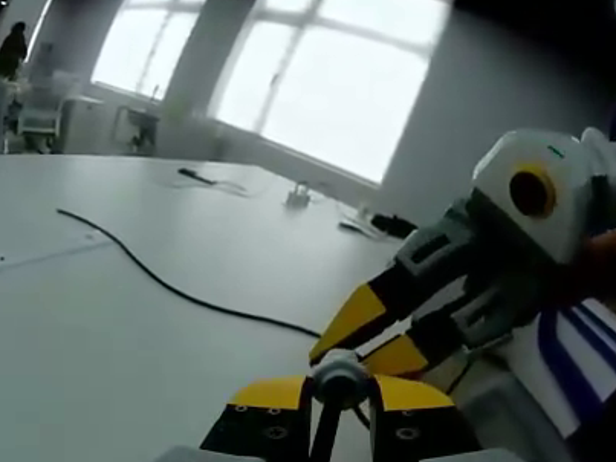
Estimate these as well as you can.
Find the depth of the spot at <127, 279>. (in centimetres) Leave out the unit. 47.0
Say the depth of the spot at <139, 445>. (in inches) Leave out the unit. 8.8
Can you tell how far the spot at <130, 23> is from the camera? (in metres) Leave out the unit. 3.190
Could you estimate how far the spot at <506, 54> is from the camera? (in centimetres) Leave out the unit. 187.6
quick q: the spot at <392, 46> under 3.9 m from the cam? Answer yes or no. Yes
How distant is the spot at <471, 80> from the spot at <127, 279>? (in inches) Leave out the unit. 97.9
